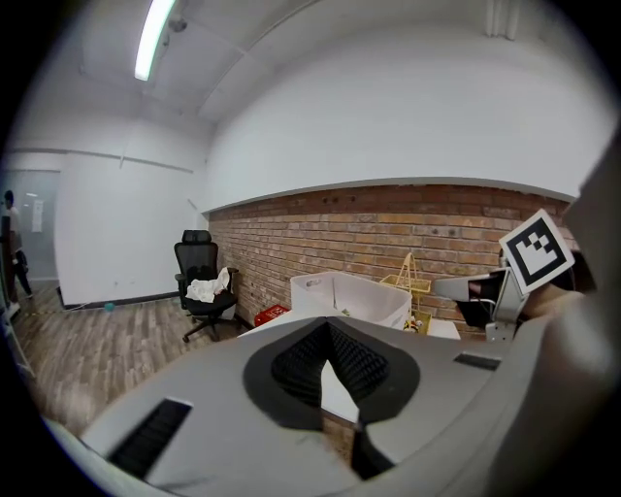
By how much does the camera's distance to the spot at x=224, y=270 exceed its distance to the spot at x=335, y=294? I need it in feet. approximately 2.5 ft
By how much does the camera's distance to the spot at x=196, y=208 exceed its distance to the spot at x=210, y=321? I need it in feet. approximately 2.2 ft
By how much does the camera's distance to the spot at x=189, y=214 exceed its distance to the spot at x=411, y=247? I need it in feet. approximately 3.9 ft
I'd like to know the distance between the spot at x=411, y=247 and the spot at x=224, y=270. I need it in feet. approximately 5.5 ft
What's the length of the vector from the spot at x=210, y=321 to the spot at x=383, y=180? I need it in feet. approximately 6.4 ft
what is distance of the spot at x=383, y=180 to the camera
I need it in feet. approximately 2.0 ft
